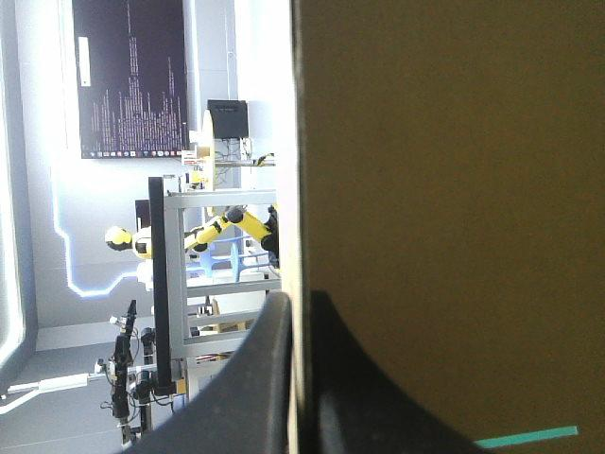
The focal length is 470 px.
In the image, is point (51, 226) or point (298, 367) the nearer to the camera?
point (298, 367)

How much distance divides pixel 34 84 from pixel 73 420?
3261 millimetres

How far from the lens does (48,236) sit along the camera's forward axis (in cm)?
494.4

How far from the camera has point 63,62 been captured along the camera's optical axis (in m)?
4.87

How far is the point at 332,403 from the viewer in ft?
0.23

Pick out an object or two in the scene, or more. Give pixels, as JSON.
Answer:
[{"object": "brown board", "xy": [454, 189]}]

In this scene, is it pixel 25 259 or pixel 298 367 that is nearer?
pixel 298 367

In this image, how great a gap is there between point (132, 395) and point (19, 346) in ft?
12.26

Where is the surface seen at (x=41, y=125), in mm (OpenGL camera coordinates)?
(-2649, 807, -4858)

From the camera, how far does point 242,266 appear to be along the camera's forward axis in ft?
12.03

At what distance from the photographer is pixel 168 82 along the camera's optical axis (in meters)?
5.11

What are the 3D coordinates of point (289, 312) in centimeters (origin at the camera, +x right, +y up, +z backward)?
(-0.2, -2.4, -10.3)

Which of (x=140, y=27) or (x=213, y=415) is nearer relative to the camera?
(x=213, y=415)

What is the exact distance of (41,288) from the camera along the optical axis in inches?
195.79

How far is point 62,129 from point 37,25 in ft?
3.48

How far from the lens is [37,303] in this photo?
497.6 centimetres

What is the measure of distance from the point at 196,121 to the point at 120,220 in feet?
4.47

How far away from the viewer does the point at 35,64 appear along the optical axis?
4.81m
